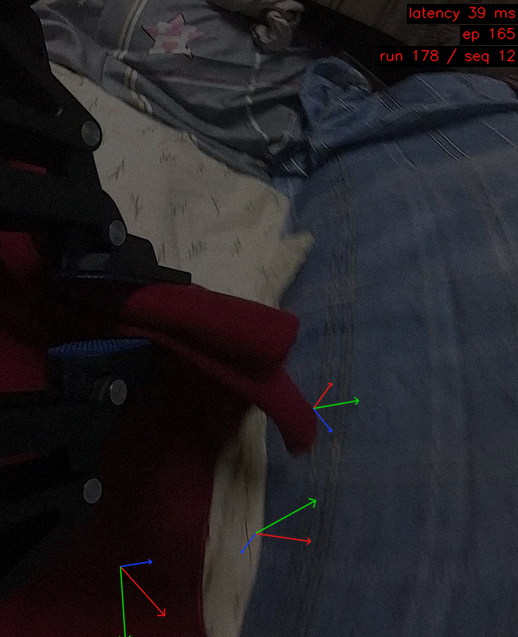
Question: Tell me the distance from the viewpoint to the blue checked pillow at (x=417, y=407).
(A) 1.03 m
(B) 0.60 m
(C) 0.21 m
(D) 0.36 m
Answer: C

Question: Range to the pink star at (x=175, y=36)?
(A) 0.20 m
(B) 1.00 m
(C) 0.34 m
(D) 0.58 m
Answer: C

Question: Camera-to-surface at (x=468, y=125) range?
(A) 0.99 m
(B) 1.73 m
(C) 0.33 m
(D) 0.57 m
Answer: C

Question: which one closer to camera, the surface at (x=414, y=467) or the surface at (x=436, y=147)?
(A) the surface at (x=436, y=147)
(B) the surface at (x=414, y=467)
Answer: B

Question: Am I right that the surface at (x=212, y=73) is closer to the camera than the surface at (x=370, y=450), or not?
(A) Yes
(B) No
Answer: B

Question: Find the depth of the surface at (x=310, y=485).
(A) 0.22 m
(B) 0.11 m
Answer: A

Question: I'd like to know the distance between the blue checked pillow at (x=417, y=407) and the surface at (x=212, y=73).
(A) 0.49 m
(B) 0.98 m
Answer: A

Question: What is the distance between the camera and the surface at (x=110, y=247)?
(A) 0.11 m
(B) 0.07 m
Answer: B

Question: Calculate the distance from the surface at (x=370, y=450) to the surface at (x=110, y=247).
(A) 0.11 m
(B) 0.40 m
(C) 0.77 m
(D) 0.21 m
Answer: D

